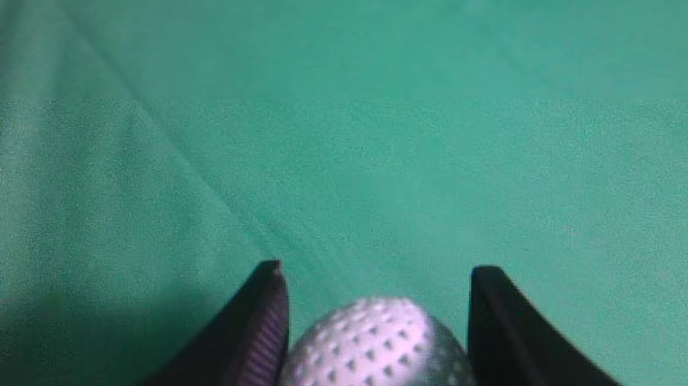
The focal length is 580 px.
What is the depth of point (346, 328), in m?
0.11
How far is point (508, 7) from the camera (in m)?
0.33
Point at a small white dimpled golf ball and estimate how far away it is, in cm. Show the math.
Location: (379, 371)
Endpoints: (283, 368), (469, 368)
Size in pixels = 469 − 283 = 186 px
Physical size ≈ 3.3 cm
Depth = focal length × physical size / size in pixels = 580 × 3.3 / 186 = 10.3 cm
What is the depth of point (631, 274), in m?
0.25
